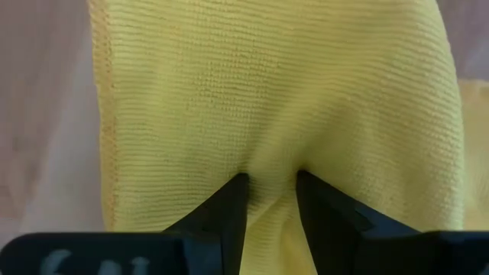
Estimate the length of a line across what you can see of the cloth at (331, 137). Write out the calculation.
True size ≈ 12.8 cm
Endpoints: (100, 137), (462, 137)
Apparent size = 462 - 100 = 362 px
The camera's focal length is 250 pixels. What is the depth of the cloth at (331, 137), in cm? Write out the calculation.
Depth = focal length × true size / apparent size = 250 × 12.8 / 362 = 8.8 cm
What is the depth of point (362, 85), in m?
0.086
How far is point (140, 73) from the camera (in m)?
0.085
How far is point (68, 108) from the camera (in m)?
0.085
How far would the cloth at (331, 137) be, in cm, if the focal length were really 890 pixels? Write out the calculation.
Depth = focal length × true size / apparent size = 890 × 12.8 / 362 = 31.5 cm
